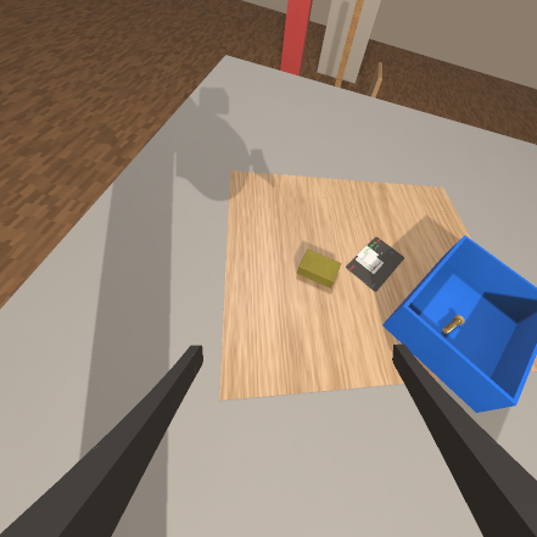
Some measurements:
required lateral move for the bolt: right
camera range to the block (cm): 36.6
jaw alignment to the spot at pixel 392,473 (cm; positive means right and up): +8.9, -19.3
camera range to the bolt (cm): 36.3
